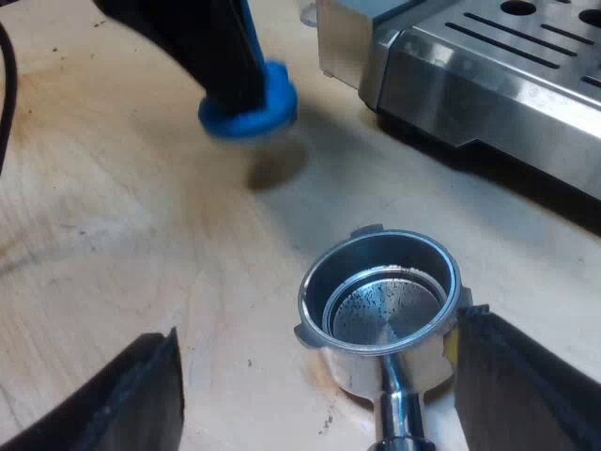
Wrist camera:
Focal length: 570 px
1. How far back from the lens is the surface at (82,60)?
428 millimetres from the camera.
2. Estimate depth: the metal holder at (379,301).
Approximately 224 millimetres.
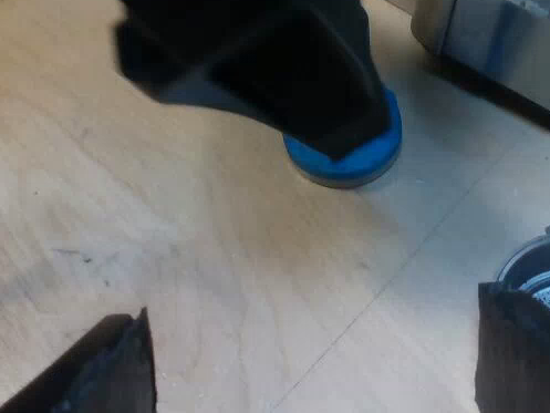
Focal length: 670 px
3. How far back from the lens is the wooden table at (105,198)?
297 millimetres from the camera.
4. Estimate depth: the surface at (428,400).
Approximately 234 millimetres.
